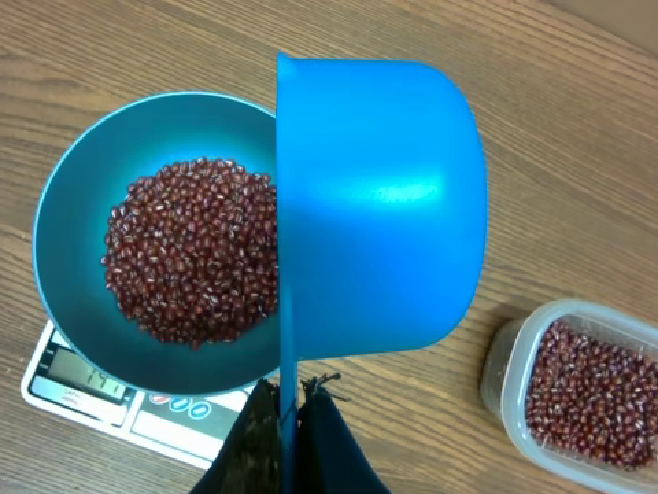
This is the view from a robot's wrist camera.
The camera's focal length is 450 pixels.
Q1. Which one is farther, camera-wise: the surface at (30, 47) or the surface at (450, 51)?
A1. The surface at (450, 51) is the more distant one.

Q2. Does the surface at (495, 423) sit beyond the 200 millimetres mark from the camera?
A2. yes

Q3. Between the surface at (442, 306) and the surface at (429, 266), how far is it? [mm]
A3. About 10 millimetres.

